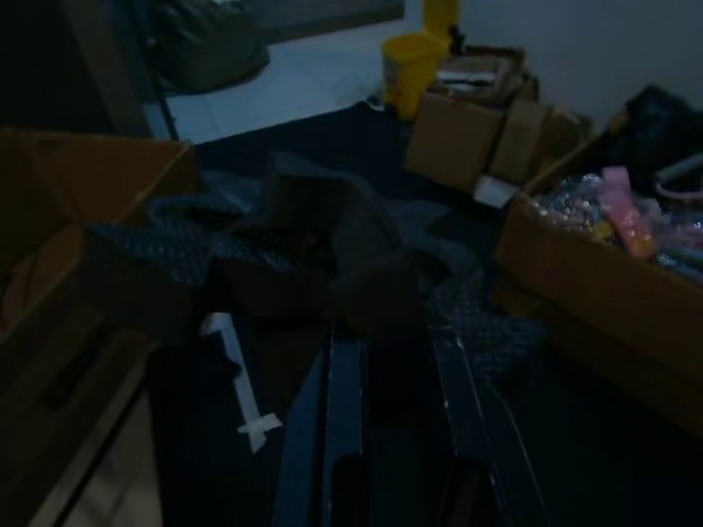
camera to the spot at pixel (210, 269) distance pls
Give it in inches.
Answer:
4.2 inches
is the spot at pixel (179, 205) nearer to camera compared to the spot at pixel (356, 349)
True or false?
Answer:
false
What's the length of the vector from the spot at pixel (154, 190) to the spot at pixel (466, 492), in inches?
Answer:
22.8 inches
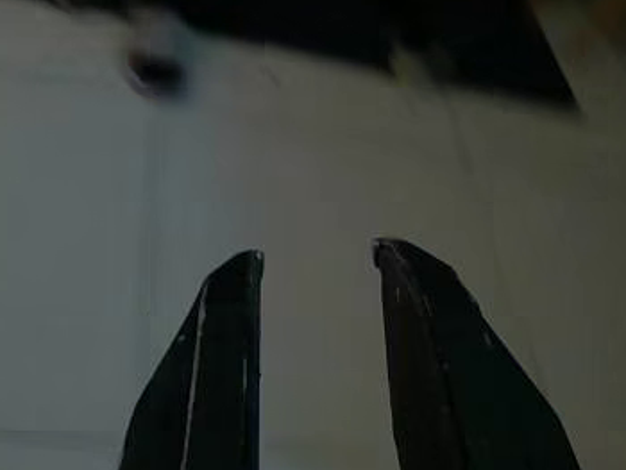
camera to the spot at pixel (129, 469) distance pls
Give it in inches.
Answer:
2.9 inches
is the spot at pixel (15, 333) nearer to camera compared to the spot at pixel (558, 456)
True or false?
Answer:
false
What's the length of the vector from the spot at pixel (437, 310) to the spot at pixel (15, 333), in inches?
Answer:
33.2 inches
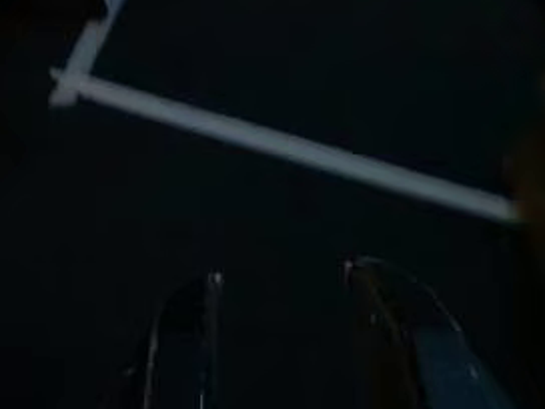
camera to the spot at pixel (413, 319) distance pls
Give it in inches.
Answer:
3.4 inches
What's the length of the vector from the spot at pixel (11, 133) to the spot at pixel (139, 125), in inches?
Answer:
6.4 inches
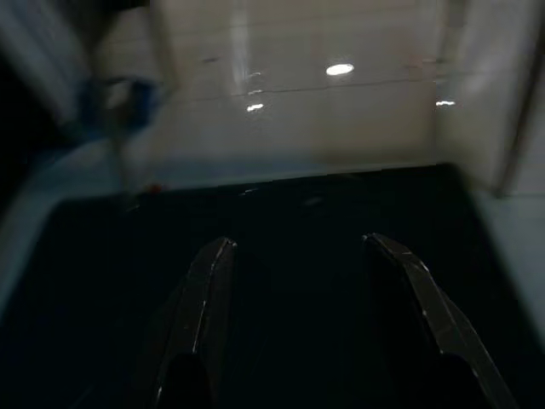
camera to the spot at pixel (510, 179) distance pls
Give it in inches.
Answer:
37.3 inches
What's the length of the vector from the spot at pixel (527, 115) to the spot at pixel (530, 270), in inches?
Answer:
14.2 inches
